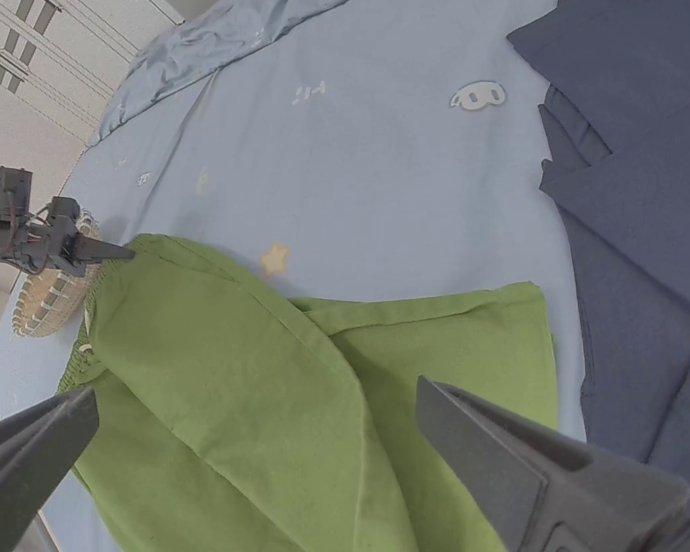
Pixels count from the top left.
Check whether the distance from the camera to point 245,11 is below 100 centimetres.
yes

Distance, point 285,151 to point 507,233, in centimeters?
26.3 centimetres

I need to know: is point 476,419 over 10 centimetres from the camera?
no

checking depth order, point 158,74 or point 285,151 nearer the camera?
point 285,151

Say the depth of point 443,4. (in centimeters)
35.1 centimetres

the depth at point 2,104, in centimeters?
138.1 centimetres

Is point 507,233 less than 16 centimetres out from the lens?
no

